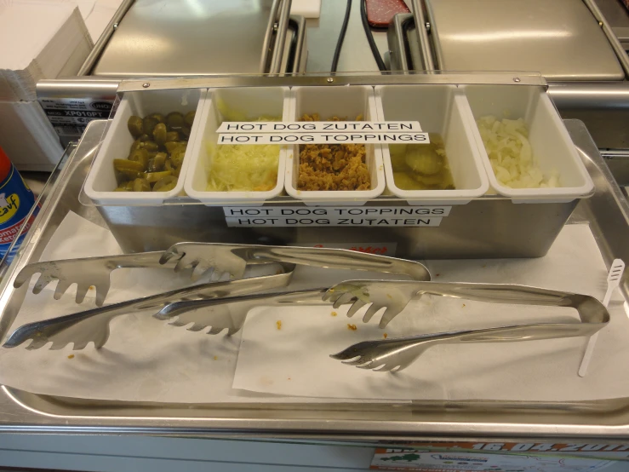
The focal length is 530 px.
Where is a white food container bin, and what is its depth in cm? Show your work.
Position in the image: (540, 140)
Endpoints: (488, 85), (577, 198)
Apparent size = √((577 - 488)² + (198 - 85)²) = 144 px
Real size ≈ 14.3 cm
Distance = focal length × real size / apparent size = 530 × 14.3 / 144 = 52.6 cm
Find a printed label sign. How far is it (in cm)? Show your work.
Position in the image: (335, 216)
Endpoints: (226, 216), (449, 211)
Apparent size = √((449 - 226)² + (216 - 211)²) = 223 px
Real size ≈ 20.5 cm
Distance = focal length × real size / apparent size = 530 × 20.5 / 223 = 48.7 cm
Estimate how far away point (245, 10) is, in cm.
73.4
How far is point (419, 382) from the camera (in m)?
0.46
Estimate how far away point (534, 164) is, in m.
0.54
